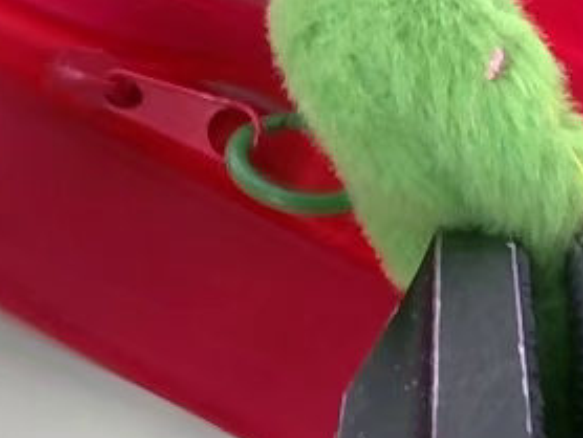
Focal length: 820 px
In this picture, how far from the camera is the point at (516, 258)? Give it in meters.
approx. 0.074 meters

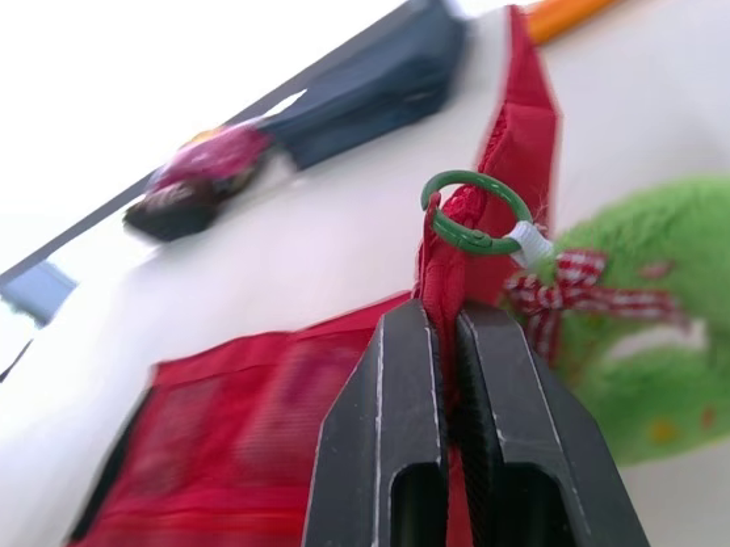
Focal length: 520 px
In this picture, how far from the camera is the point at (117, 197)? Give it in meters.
approx. 1.090 meters

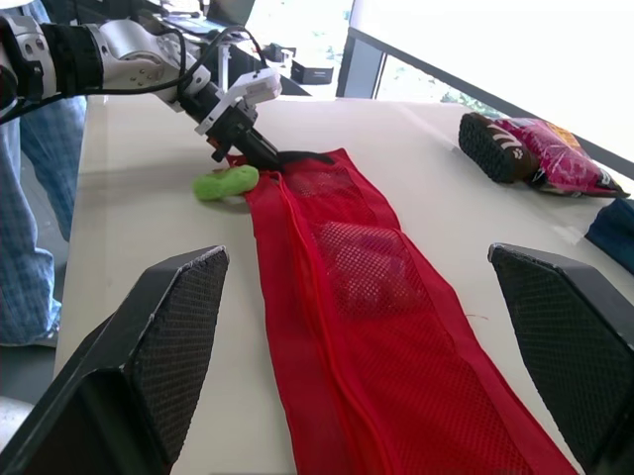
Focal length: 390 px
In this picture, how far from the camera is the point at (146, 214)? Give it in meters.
approx. 0.402 meters

